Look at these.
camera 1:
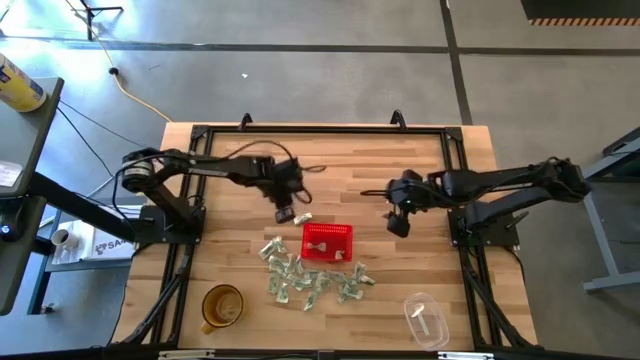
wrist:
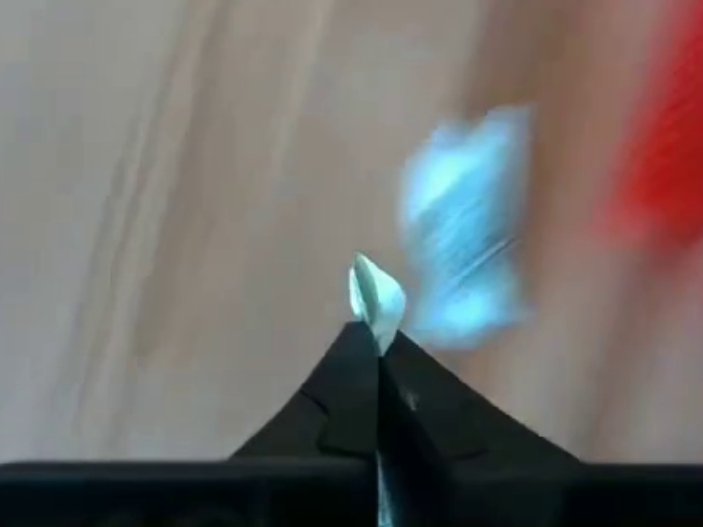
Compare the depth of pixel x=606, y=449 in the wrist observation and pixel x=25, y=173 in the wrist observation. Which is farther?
Pixel x=606, y=449 in the wrist observation.
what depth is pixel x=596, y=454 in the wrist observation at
Around 7.3 in.
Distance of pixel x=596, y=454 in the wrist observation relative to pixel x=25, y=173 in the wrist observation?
Around 8.0 in.
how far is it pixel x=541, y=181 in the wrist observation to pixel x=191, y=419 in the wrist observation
Around 5.3 in.
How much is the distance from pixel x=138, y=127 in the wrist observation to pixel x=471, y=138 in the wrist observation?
Around 4.2 in.
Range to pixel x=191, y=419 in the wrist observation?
Around 6.5 in.
